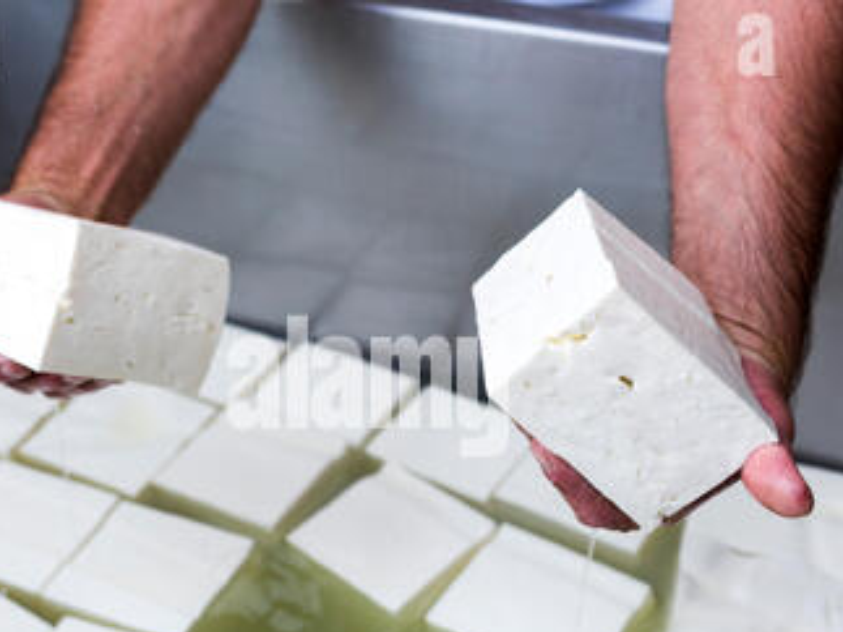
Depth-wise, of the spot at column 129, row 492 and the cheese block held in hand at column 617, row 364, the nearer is the cheese block held in hand at column 617, row 364.
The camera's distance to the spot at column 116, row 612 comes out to 98.7 cm.
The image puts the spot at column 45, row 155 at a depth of 98.6 cm.
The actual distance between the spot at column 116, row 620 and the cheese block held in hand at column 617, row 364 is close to 36.4 cm.
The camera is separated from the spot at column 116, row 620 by 98.5 cm.
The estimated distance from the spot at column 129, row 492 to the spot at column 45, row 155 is 21.8 cm.
